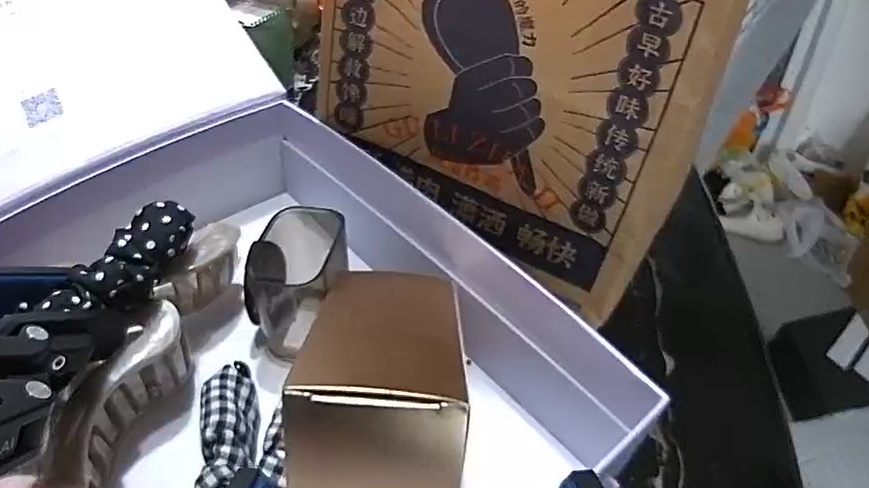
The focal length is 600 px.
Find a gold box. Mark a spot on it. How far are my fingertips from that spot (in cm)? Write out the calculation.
Where the fingertips would meet: at (421, 486), depth ≈ 12.9 cm
Gold box: at (377, 410), depth ≈ 13.6 cm
Ahead = object depth - fingertip depth = 13.6 - 12.9 = 0.7 cm
Right of the fingertips ≈ -1.0 cm
Down from the fingertips ≈ -1.6 cm
Straight-line distance = √(ahead² + right² + down²) = √(0.7² + (-1.0)² + (-1.6)²) = 2.0 cm
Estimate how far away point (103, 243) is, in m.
0.25
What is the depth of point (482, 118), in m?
0.22
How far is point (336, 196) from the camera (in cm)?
26.8
